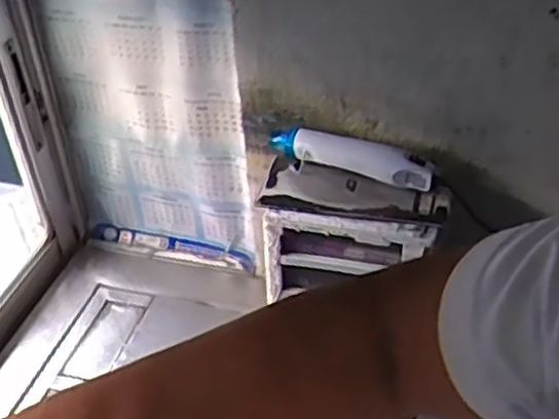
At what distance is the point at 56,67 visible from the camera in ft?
3.601

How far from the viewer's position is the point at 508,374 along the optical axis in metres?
0.344

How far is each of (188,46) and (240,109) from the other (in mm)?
109

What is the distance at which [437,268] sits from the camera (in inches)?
16.50

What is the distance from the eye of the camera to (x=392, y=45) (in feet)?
2.848

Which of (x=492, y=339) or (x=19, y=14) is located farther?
(x=19, y=14)

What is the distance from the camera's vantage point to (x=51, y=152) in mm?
1153

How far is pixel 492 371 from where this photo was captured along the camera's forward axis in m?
0.347

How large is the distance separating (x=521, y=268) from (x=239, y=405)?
16.8 centimetres

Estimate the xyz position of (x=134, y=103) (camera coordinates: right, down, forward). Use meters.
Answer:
(-0.213, -0.156, 1.090)

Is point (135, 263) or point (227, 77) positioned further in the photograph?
point (135, 263)

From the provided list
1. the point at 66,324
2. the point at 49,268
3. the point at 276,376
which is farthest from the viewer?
the point at 49,268

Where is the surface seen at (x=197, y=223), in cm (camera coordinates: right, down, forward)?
(-13.1, 2.2, 119.5)

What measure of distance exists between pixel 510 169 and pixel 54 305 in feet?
2.375

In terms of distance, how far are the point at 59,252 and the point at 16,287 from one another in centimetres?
9.5

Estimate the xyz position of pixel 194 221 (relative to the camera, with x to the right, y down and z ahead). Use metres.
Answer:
(-0.136, 0.019, 1.195)

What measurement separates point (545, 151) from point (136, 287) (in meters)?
0.644

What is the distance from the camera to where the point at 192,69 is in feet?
3.343

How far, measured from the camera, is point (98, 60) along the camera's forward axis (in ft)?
3.511

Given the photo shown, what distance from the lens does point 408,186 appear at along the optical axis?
93.0cm

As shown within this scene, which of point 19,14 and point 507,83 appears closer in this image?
point 507,83

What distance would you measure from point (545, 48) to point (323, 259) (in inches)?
13.96

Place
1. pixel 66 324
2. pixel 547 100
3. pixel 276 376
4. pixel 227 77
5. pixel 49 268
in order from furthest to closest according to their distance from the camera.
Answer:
pixel 49 268, pixel 66 324, pixel 227 77, pixel 547 100, pixel 276 376
